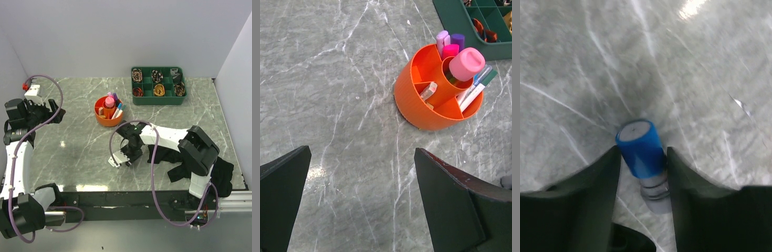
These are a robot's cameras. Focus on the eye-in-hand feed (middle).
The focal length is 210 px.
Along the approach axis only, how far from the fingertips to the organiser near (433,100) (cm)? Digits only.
18.7
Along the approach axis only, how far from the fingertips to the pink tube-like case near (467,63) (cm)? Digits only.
18.6
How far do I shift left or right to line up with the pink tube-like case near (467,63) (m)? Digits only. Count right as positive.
0.147
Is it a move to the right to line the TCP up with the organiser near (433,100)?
Yes
